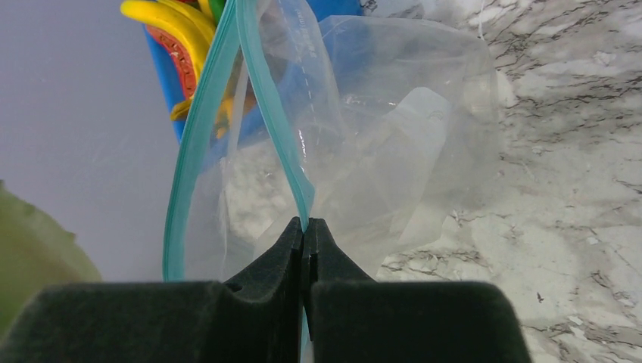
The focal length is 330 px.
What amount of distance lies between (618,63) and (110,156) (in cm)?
68.4

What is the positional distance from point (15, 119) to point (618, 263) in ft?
2.446

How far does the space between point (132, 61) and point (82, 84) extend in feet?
0.298

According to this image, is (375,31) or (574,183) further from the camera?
(375,31)

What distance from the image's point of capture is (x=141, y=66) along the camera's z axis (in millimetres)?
598

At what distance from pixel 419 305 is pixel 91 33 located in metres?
0.700

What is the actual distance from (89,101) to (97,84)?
1.29 inches

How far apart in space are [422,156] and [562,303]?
15.8 cm

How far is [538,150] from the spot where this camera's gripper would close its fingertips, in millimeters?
197

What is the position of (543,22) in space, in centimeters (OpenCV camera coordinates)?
(15.2, -11.2, 22.4)

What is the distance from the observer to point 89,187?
1.869 feet

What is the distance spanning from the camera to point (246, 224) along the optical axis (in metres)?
0.652

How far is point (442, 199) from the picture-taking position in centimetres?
30.4

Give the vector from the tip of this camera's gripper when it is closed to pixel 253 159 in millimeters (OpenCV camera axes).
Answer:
(-116, -60, 425)

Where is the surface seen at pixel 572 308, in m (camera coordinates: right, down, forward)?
(0.192, 0.096, 0.249)

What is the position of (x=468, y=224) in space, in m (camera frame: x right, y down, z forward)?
(0.132, 0.037, 0.299)

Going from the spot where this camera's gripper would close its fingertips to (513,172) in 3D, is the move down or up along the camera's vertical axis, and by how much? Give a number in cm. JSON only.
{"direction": "up", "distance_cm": 2.8}

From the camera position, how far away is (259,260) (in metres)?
0.094

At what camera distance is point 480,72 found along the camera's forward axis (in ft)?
0.853

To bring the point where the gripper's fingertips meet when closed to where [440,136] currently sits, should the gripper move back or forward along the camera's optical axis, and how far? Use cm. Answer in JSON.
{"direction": "forward", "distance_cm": 12.8}

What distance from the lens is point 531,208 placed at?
25.6cm

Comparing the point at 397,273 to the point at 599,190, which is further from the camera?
the point at 397,273

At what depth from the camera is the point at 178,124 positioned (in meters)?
0.452

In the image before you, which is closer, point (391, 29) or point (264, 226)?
point (391, 29)

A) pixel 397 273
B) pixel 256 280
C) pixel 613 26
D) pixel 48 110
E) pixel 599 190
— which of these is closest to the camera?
pixel 256 280

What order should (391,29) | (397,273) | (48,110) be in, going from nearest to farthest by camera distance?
(391,29) < (397,273) < (48,110)

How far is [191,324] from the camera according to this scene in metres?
0.031
